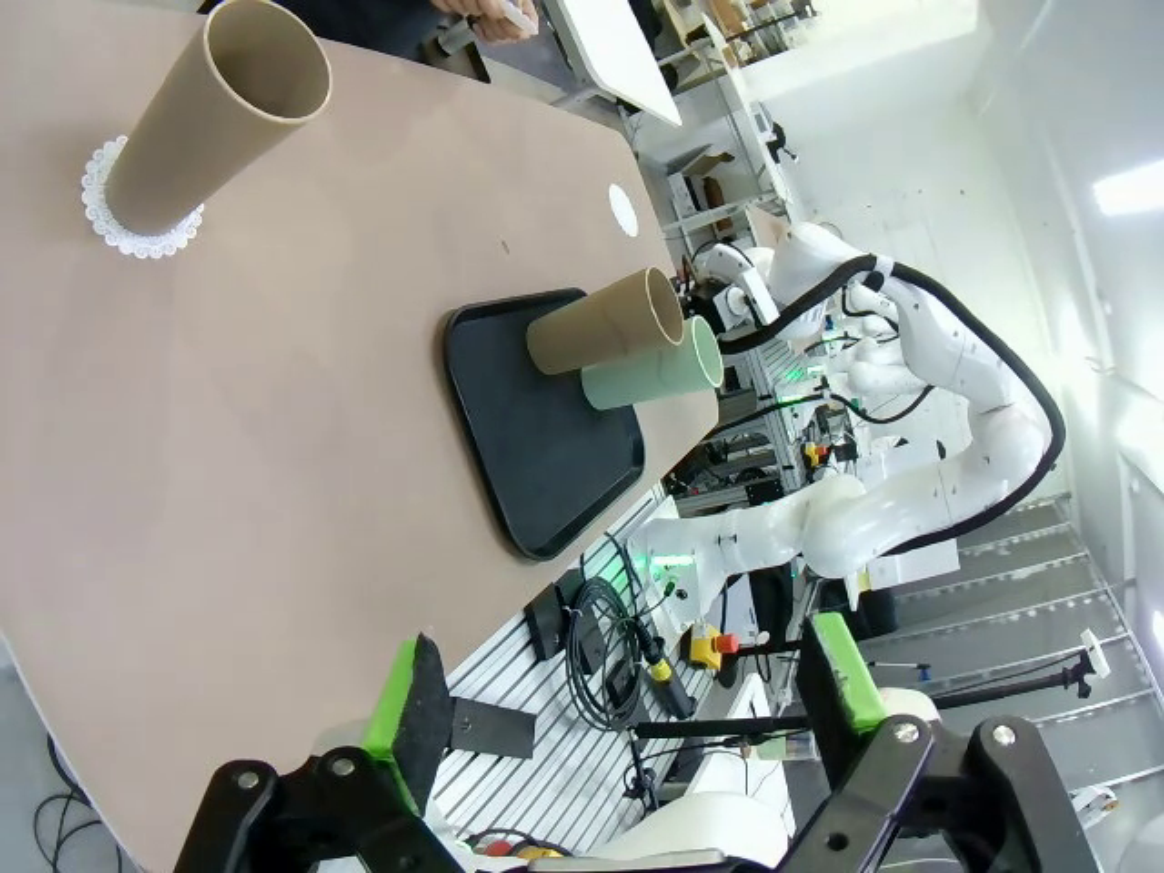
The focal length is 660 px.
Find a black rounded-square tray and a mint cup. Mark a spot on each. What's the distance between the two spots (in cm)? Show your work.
Black rounded-square tray: pixel (555, 459), depth ≈ 72.1 cm
Mint cup: pixel (688, 368), depth ≈ 72.8 cm
Gap in the image plane ≈ 17.9 cm
Depth gap = 72.8 - 72.1 = 0.7 cm
Total distance = √(gap in the image plane² + depth gap²) = √(17.9² + 0.7²) = 17.9 cm
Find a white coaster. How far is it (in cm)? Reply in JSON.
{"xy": [131, 244], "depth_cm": 34.5}
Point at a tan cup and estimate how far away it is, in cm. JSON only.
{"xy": [200, 104], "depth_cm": 25.9}
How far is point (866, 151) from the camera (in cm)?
434.3
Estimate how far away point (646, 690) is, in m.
1.046
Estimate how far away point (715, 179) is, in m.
4.240
